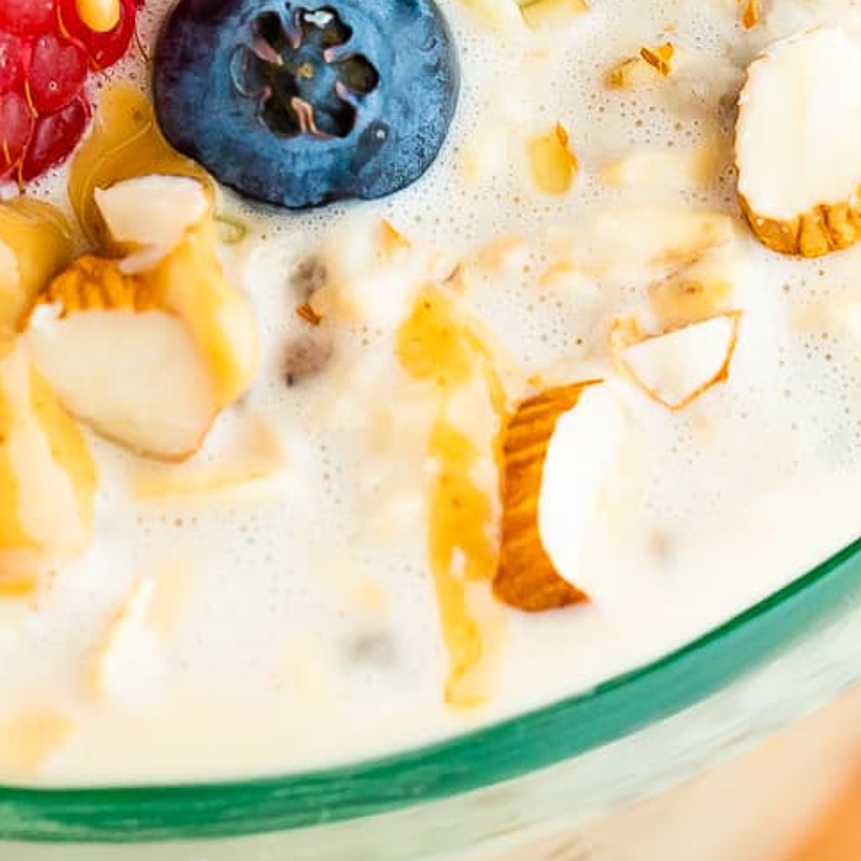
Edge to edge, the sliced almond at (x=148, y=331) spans 1.0 cm.
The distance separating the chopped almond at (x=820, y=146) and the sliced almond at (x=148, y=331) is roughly 3.0 cm.
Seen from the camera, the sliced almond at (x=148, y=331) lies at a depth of 22.0 cm.
